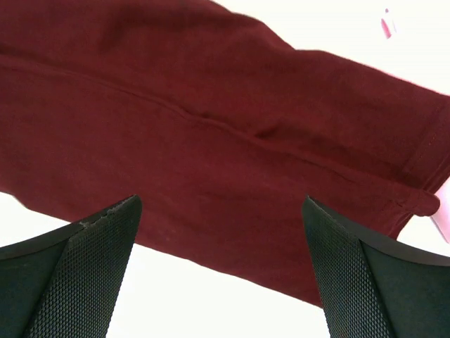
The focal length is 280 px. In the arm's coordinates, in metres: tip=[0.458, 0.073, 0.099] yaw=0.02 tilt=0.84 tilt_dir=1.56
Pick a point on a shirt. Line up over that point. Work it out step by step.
Shirt: at (211, 141)
Going straight down, the gripper lands at: (221, 187)
Error right in the image: about -0.007 m
Error up in the image: about 0.037 m
Image right, in the arm's axes = (cos(yaw), sin(yaw)) = (cos(0.02), sin(0.02)) = (1.000, 0.020)
Image up, in the arm's axes = (-sin(yaw), cos(yaw)) = (-0.020, 1.000)
Move = error right * image right + error up * image up = -0.007 * (1.000, 0.020) + 0.037 * (-0.020, 1.000) = (-0.008, 0.037) m
New position = tip + move = (0.458, 0.073) + (-0.008, 0.037) = (0.450, 0.110) m
Distance to move = sqrt((-0.008)^2 + 0.037^2) = 0.038 m
Already lined up (within 0.02 m)? 0.038 >= 0.02, so no
